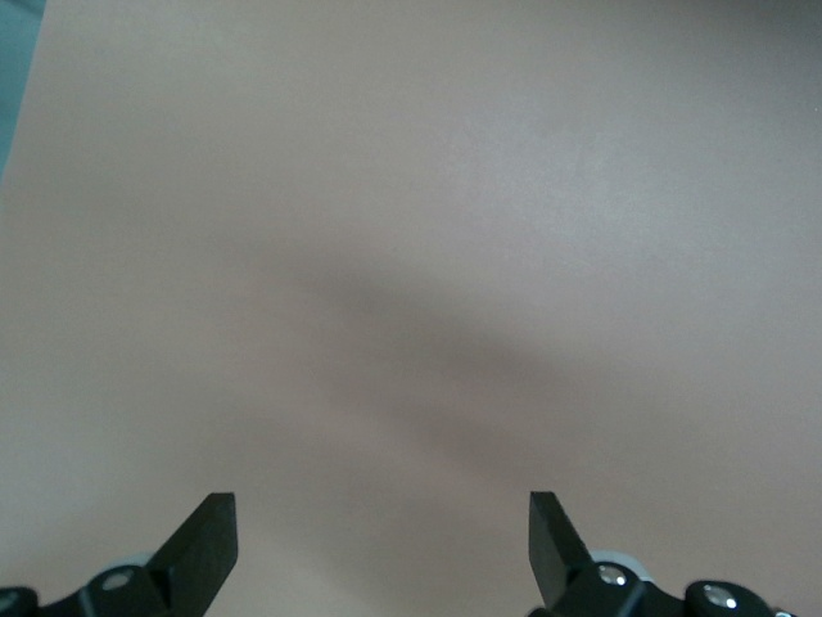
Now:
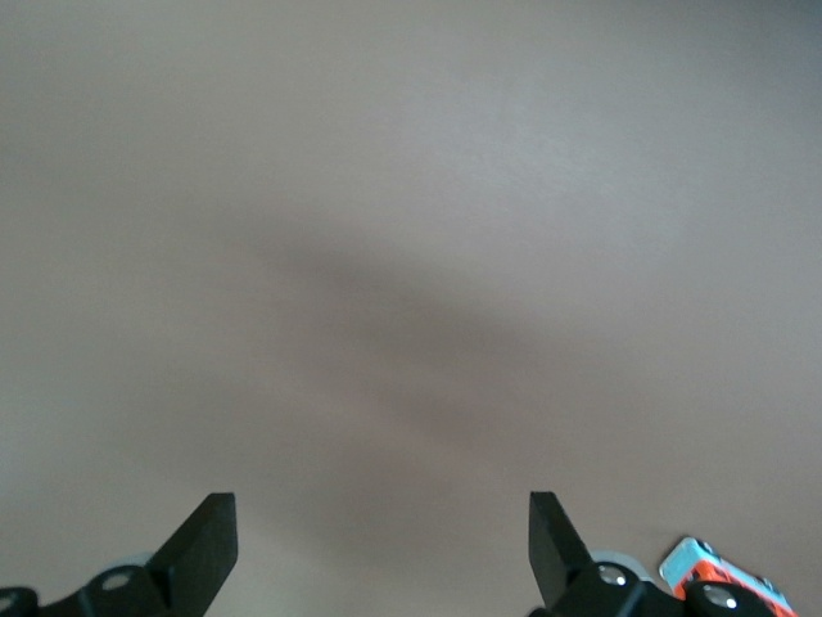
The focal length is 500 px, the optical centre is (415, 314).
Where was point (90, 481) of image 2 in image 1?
[167, 515]
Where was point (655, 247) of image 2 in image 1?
[740, 300]
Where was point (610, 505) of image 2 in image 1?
[693, 569]
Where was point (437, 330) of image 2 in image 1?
[511, 380]
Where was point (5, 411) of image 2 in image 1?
[95, 444]
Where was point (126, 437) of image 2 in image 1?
[203, 474]
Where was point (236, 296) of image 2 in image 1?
[315, 341]
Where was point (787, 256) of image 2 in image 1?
out of view
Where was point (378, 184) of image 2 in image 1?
[456, 236]
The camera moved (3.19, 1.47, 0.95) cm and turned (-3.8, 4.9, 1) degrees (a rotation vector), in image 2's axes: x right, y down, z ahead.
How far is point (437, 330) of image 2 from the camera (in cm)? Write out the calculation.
In image 1: (511, 380)
Lens distortion: small
Without the rotation = (511, 380) rotated by (3.8, -4.9, -1) degrees = (468, 345)
Parallax in x = 468 - 437 = 31 px
Pixels from centre = 468 - 415 = 53 px
Depth = (focal length * move right - pixels from centre * move ahead) / parallax = (500 * 3.19 - 53 * 0.95) / 31 = (1595 - 50.35) / 31 = 1544.65 / 31 = 49.8 cm
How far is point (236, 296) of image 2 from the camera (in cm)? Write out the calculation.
In image 1: (315, 341)
Lens distortion: small
Without the rotation = (315, 341) rotated by (3.8, -4.9, -1) degrees = (270, 310)
Parallax in x = 270 - 236 = 34 px
Pixels from centre = 270 - 415 = -145 px
Depth = (focal length * move right - pixels from centre * move ahead) / parallax = (500 * 3.19 - (-145) * 0.95) / 34 = (1595 - (-137.75)) / 34 = 1732.75 / 34 = 51.0 cm
